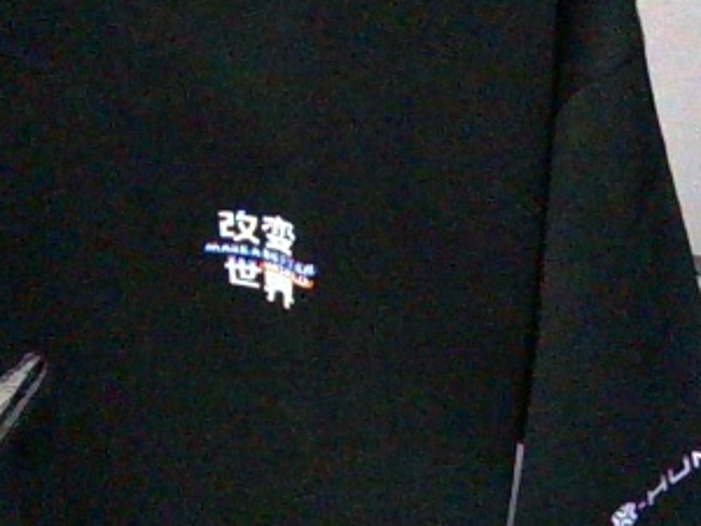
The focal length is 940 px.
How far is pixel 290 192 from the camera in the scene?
0.324 metres

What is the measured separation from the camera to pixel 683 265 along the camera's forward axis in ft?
1.179

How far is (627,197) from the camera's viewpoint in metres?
0.332

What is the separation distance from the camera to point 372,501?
39.3 centimetres

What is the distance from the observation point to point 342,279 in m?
0.346

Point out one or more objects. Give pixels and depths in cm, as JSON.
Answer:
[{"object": "black T-shirt", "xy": [183, 71], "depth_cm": 29.0}]

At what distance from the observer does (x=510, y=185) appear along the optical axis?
1.088 ft

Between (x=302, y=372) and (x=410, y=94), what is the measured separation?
11.7 centimetres

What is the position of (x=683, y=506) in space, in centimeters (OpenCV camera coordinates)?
(13.6, 9.9, 38.5)

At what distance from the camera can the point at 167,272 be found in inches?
13.18

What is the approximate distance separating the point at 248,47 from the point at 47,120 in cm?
6.7

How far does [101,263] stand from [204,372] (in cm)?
6.1

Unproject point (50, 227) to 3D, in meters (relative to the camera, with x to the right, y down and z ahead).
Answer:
(-0.101, -0.012, 0.314)

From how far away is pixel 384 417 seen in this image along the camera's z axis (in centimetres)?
37.7

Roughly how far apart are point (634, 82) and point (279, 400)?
6.95 inches
